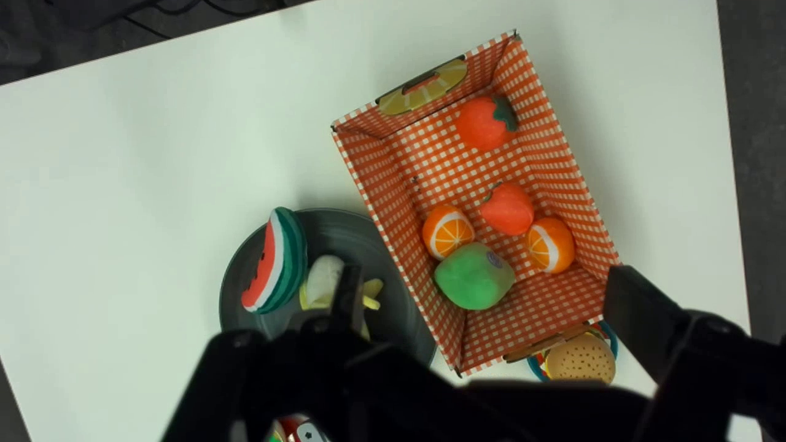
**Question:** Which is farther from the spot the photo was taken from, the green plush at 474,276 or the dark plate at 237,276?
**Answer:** the dark plate

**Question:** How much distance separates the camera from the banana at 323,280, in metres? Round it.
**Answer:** 0.47 m

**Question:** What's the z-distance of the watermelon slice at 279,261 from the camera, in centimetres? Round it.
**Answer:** 46 cm

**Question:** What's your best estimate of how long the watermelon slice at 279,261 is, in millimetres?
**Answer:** 111 mm

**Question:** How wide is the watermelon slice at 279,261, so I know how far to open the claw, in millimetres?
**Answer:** 49 mm

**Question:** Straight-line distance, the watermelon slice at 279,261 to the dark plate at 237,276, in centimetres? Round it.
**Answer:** 9 cm

